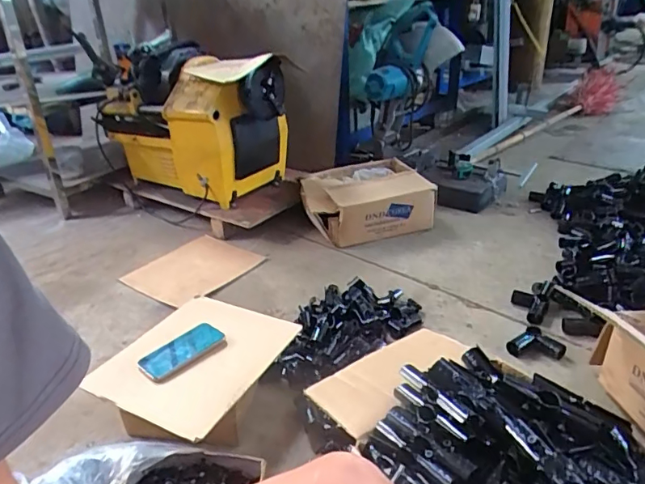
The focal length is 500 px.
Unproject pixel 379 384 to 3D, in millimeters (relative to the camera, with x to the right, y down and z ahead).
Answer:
(86, 214, 756)

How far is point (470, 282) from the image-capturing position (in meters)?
1.233

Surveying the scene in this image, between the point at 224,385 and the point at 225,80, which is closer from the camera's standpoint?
the point at 224,385

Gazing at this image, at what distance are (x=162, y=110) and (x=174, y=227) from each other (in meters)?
0.374

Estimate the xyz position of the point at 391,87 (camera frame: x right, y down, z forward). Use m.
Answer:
(0.240, -0.537, 1.748)

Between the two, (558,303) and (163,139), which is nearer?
(558,303)

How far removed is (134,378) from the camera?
2.778 ft

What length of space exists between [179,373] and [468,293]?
69.9cm

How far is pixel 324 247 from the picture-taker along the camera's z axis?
1.456 m

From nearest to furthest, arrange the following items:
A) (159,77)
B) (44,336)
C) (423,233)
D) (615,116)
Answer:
(44,336)
(423,233)
(159,77)
(615,116)

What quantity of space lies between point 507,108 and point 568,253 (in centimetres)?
114.0

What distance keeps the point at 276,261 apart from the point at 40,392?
1173mm

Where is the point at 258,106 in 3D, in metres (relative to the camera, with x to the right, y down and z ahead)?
(-0.200, -0.421, 1.566)

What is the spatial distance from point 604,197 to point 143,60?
1.501 m

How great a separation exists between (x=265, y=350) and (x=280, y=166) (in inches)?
36.69

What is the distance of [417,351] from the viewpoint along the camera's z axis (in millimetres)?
830

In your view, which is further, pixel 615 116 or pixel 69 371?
pixel 615 116

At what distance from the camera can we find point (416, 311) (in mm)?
1127

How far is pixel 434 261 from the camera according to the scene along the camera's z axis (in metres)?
1.360

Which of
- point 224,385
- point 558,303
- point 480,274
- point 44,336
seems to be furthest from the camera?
point 480,274

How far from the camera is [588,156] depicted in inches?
79.06

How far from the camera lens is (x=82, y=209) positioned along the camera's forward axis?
1.818 meters

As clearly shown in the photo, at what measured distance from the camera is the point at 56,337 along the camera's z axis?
0.324 metres
